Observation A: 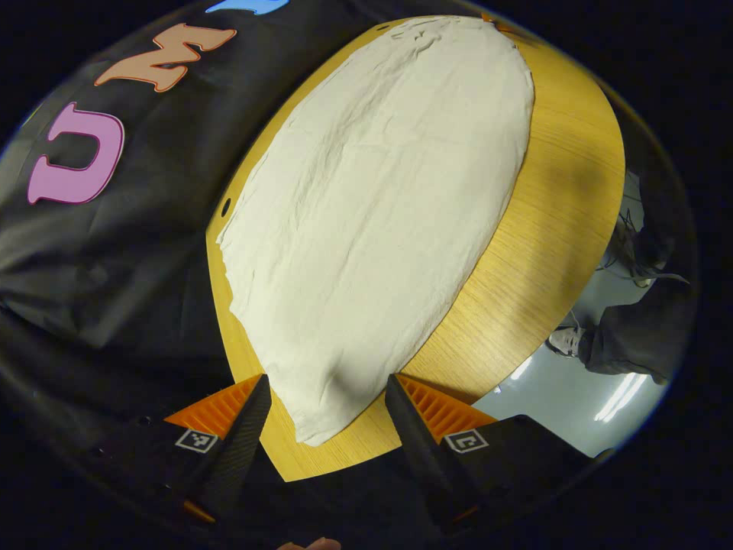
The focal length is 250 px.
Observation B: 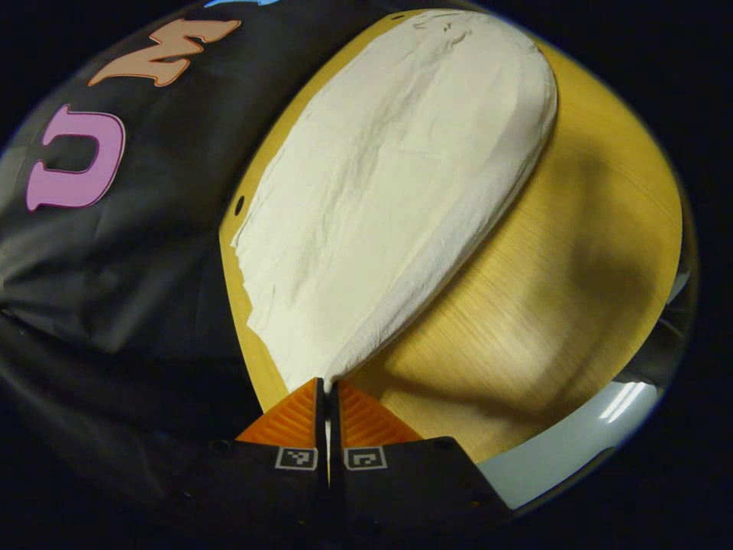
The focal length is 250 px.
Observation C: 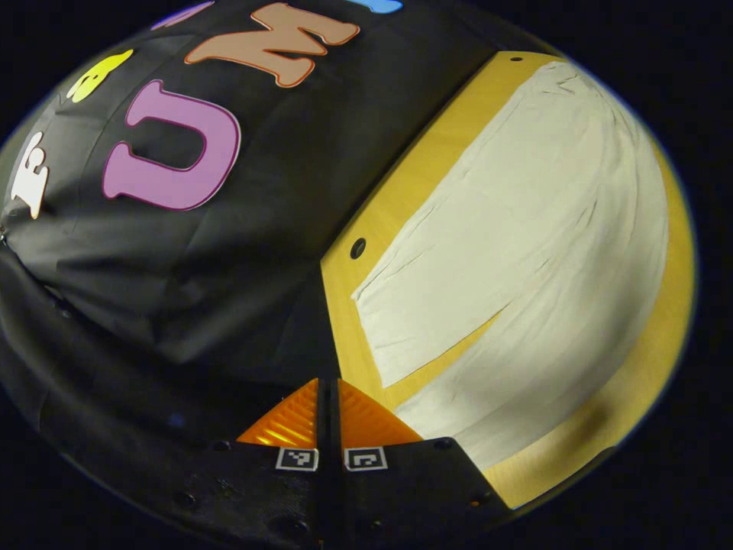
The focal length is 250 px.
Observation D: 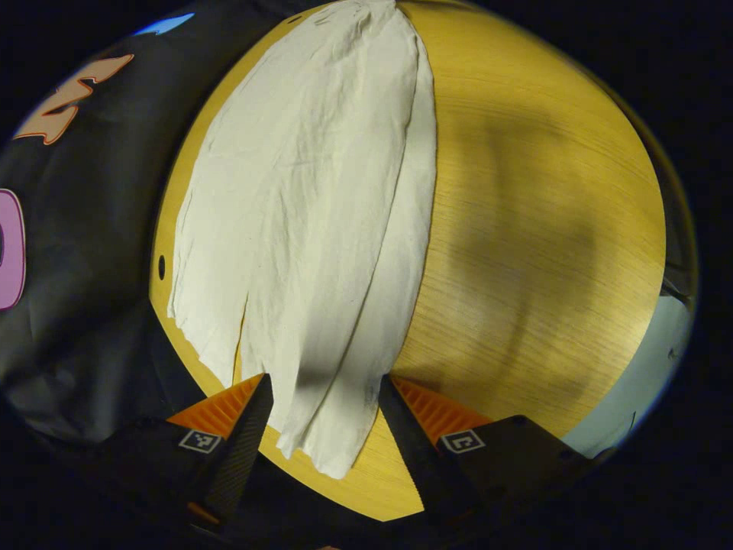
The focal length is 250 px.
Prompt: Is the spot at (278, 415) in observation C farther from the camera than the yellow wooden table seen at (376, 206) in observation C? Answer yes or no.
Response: No.

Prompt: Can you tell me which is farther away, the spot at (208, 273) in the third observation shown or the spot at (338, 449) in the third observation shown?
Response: The farther one is the spot at (208, 273) in the third observation shown.

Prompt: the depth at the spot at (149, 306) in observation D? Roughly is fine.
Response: About 39 centimetres.

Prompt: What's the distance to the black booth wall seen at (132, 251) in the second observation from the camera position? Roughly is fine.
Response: Around 35 centimetres.

